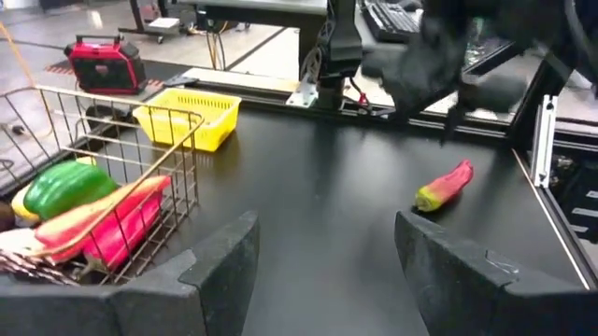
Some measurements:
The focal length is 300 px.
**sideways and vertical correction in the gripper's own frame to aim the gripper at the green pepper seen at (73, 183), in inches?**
Left by 10.6in / down by 2.9in

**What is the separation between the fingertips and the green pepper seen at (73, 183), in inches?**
Roughly 14.0in

